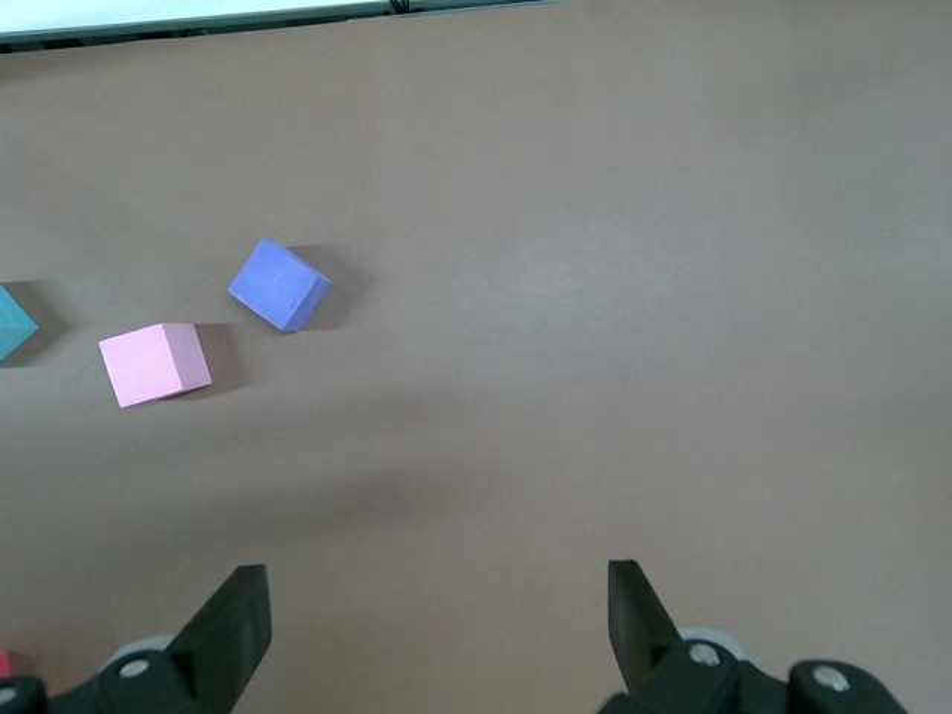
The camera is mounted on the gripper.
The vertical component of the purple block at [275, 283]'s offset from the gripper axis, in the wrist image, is nine centimetres up.
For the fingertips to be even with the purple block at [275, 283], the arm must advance thirty-five centimetres.
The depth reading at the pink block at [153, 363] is fifty centimetres.
